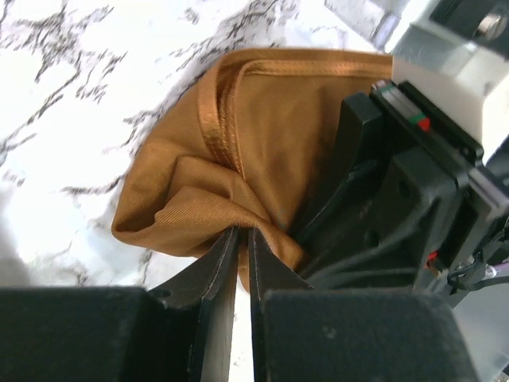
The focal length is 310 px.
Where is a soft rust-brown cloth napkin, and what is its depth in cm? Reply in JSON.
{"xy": [234, 157], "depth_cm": 16.1}
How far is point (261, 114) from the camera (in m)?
0.172
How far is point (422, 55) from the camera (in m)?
0.090
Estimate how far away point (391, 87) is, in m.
0.136
